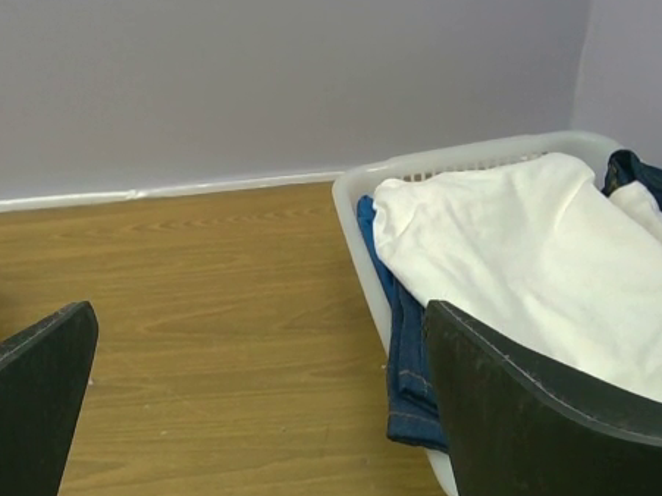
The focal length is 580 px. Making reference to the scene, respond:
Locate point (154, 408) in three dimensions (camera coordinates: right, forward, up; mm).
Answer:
(-148, 473, -135)

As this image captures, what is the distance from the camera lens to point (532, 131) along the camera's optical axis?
74.2 centimetres

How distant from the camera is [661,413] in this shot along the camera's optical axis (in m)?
0.080

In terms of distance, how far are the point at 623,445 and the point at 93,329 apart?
123 mm

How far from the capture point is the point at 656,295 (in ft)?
1.308

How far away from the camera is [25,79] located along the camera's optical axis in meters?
0.654

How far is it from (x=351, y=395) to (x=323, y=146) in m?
0.363

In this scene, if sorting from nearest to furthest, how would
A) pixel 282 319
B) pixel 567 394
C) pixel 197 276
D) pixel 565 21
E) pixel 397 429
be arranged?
1. pixel 567 394
2. pixel 397 429
3. pixel 282 319
4. pixel 197 276
5. pixel 565 21

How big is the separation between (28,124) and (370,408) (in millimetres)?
549

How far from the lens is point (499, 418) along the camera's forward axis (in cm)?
10.0

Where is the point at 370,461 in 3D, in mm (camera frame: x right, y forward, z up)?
(28, 427, -156)

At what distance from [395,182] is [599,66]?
30.3cm

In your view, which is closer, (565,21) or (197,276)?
(197,276)

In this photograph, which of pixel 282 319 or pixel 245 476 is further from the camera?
pixel 282 319

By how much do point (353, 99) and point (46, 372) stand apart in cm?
62.5

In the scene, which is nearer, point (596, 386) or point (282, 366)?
point (596, 386)

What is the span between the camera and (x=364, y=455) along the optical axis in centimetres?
43.1

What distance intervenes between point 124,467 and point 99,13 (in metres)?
0.477

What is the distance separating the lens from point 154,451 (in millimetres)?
442

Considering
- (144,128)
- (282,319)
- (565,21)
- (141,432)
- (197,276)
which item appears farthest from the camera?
(144,128)

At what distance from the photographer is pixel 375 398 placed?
0.471 metres

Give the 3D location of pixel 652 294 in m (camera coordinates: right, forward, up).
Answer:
(0.213, 0.401, -0.031)

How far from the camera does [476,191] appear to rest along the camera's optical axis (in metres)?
0.474
